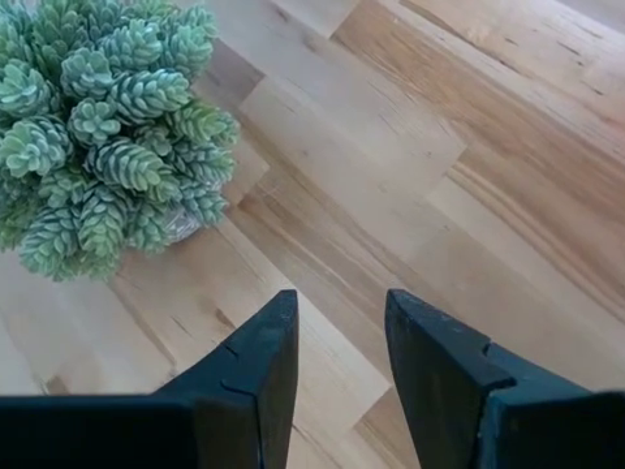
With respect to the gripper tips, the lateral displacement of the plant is 11.6 cm left.
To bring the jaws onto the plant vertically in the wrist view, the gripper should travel 4.7 cm up.
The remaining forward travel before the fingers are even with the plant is 8.5 cm.
